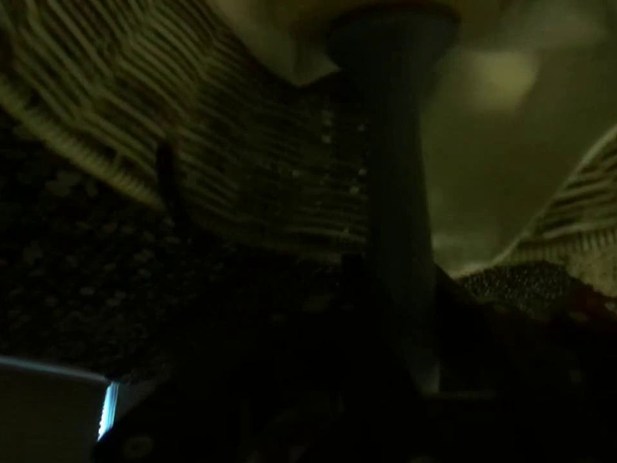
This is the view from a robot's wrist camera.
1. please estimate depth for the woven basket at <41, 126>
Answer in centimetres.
15.5
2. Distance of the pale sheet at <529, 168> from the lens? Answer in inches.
7.4
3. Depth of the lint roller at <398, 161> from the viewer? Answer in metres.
0.144
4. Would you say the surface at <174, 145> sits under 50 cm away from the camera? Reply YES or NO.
YES
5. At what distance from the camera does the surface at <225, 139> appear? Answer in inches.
8.7
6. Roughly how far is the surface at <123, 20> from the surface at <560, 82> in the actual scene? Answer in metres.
0.170
